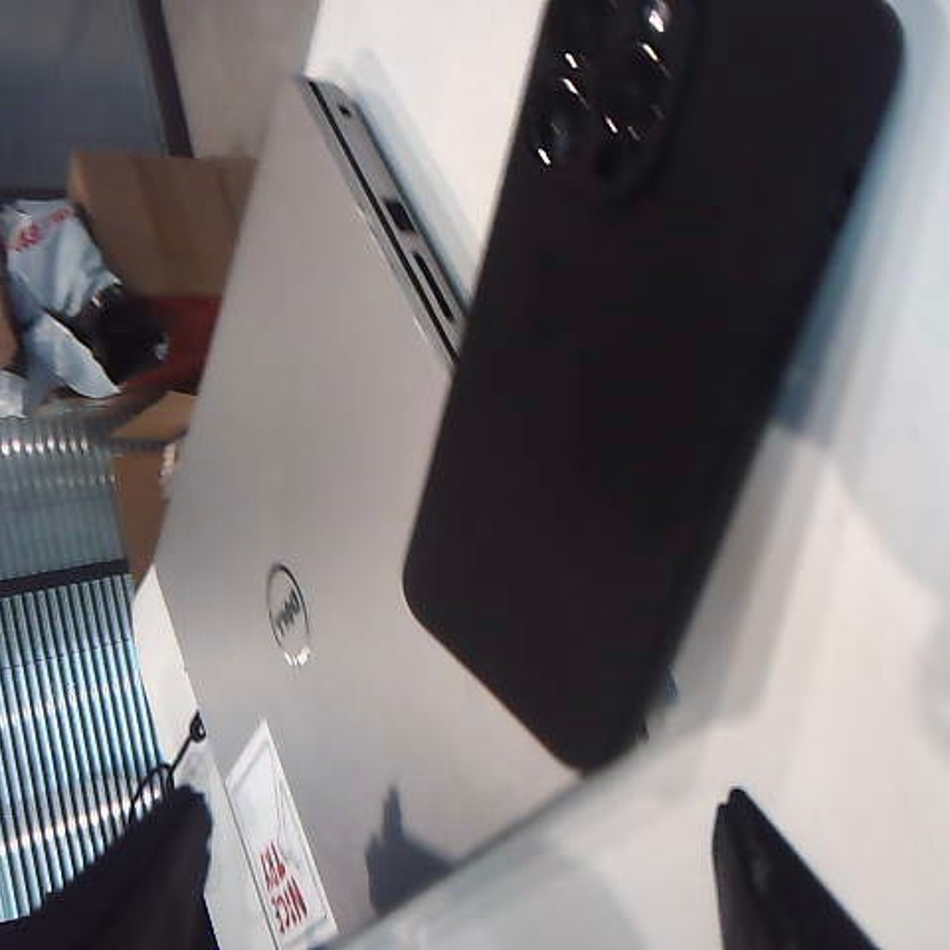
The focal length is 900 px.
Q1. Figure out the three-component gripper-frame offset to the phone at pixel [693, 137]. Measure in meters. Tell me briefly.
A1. I'd say 0.033 meters right, 0.047 meters up and 0.114 meters forward.

